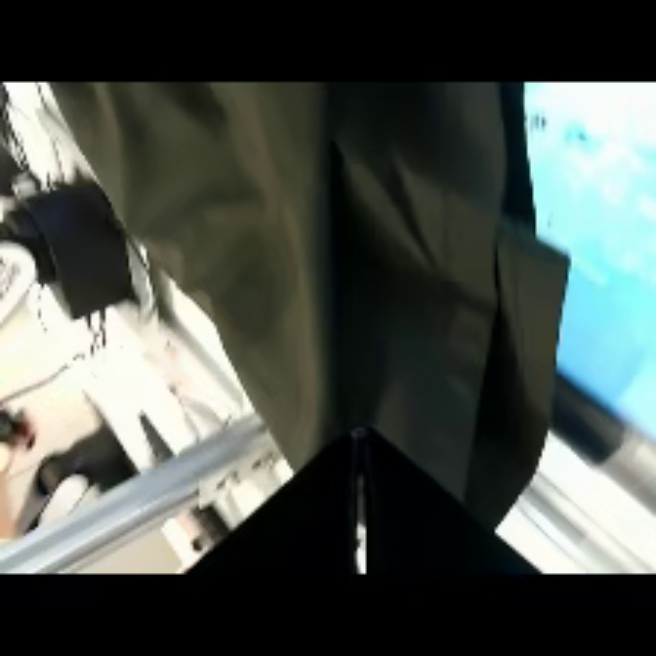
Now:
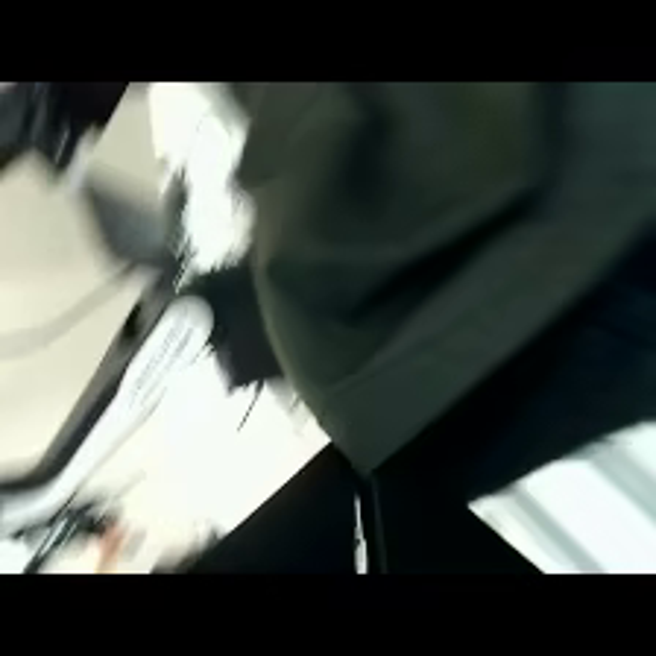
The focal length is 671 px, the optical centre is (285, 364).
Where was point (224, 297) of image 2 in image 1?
[52, 225]
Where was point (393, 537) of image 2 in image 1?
on the gripper
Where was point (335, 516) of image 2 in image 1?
on the gripper
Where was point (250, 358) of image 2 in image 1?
[90, 287]
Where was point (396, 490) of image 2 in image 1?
on the gripper
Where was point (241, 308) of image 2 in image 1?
[73, 236]
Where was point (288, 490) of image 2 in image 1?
on the gripper
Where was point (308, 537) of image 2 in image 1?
on the gripper
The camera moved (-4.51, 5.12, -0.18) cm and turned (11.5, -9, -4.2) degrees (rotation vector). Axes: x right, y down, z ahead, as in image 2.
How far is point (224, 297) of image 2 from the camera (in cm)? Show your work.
Same point in image 1: (52, 225)
Lens distortion: small
Without the rotation = (52, 225) rotated by (-11.5, 9, 4.2) degrees = (174, 353)
Shift in y = 353 - 297 = 56 px
Pixels from centre = 353 - 364 = -11 px
Depth = (focal length * move down - pixels from centre * move ahead) / shift = (671 * 5.12 - (-11) * (-0.18)) / 56 = (3435.52 - 1.98) / 56 = 3433.54 / 56 = 61.3 cm
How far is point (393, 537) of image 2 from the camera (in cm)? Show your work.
Same point in image 1: it moves with the camera, so can't triangulate
Depth by eye ~ 12.2 cm
